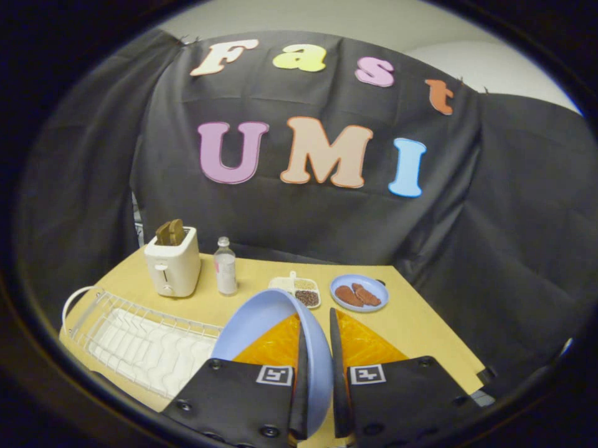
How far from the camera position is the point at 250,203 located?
32.91 inches

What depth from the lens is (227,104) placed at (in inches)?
26.86

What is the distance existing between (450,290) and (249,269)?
0.98 meters

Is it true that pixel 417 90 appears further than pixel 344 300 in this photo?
Yes

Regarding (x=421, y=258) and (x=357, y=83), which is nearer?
(x=357, y=83)

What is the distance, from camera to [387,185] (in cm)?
80.9

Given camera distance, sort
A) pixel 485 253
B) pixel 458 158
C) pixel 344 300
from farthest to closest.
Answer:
pixel 458 158, pixel 485 253, pixel 344 300

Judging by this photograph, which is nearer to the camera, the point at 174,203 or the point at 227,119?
the point at 227,119

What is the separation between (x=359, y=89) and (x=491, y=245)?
1.01m

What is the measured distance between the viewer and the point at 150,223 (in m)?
0.84

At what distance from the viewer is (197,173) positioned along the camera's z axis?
0.78 meters

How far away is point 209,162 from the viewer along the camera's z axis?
2.529ft

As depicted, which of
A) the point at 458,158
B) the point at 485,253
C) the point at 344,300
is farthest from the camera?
the point at 458,158

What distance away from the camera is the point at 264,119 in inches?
28.37

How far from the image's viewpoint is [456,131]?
0.71 meters

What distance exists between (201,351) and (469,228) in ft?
3.91

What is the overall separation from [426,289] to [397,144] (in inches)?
35.42

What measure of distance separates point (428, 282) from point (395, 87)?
1204mm

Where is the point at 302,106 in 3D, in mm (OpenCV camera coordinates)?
(-1, -551, 704)

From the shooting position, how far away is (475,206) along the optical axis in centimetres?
73.1

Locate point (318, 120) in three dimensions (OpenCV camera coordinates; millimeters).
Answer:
(67, -484, 727)

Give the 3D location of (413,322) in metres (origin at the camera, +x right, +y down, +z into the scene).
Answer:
(0.331, 0.334, 0.467)

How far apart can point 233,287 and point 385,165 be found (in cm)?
78.4
